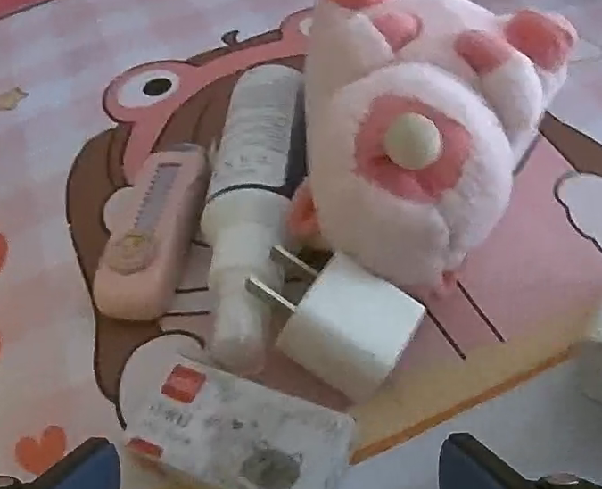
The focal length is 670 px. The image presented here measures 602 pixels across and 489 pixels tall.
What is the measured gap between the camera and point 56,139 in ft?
0.911

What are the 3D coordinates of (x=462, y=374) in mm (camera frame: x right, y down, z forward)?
(46, 37, 184)

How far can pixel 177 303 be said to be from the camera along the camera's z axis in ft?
0.681

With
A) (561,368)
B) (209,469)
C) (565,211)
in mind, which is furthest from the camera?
(565,211)

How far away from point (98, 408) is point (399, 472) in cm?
8.9

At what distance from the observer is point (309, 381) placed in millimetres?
187

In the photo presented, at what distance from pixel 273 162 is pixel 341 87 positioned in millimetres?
35

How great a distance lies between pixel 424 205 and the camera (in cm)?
16.4

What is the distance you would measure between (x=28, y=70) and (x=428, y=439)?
276 millimetres

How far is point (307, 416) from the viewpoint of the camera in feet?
0.535

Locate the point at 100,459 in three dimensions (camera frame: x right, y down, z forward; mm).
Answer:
(-41, 43, 125)

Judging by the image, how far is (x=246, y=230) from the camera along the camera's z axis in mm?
190

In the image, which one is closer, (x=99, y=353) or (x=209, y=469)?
(x=209, y=469)

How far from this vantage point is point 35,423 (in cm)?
18.4

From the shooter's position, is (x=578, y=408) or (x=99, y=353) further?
(x=99, y=353)

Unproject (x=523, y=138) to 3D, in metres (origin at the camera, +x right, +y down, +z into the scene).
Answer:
(0.066, -0.032, 0.188)

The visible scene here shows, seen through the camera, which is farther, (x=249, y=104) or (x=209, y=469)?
(x=249, y=104)

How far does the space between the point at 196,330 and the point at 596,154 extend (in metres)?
0.166

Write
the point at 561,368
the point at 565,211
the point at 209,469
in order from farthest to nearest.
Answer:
the point at 565,211 → the point at 561,368 → the point at 209,469

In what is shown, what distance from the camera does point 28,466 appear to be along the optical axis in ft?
0.571

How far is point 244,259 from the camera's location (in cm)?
18.5

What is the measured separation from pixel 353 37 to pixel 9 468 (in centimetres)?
16.0

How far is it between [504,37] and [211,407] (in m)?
0.137
